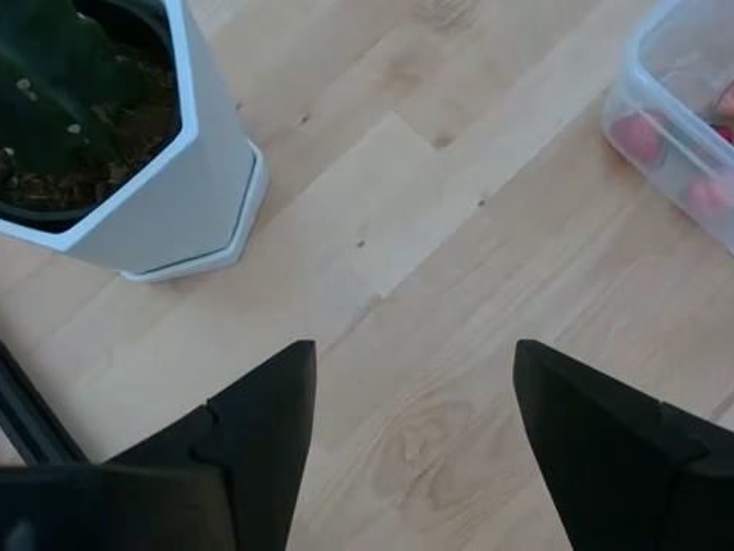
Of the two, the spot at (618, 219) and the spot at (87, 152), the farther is the spot at (618, 219).
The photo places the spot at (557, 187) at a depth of 329mm.
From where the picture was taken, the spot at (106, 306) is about 340mm away.
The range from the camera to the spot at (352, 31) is 367mm.
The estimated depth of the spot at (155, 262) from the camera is 295mm.
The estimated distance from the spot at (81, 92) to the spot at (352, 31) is 220mm.
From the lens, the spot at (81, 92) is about 207mm away.
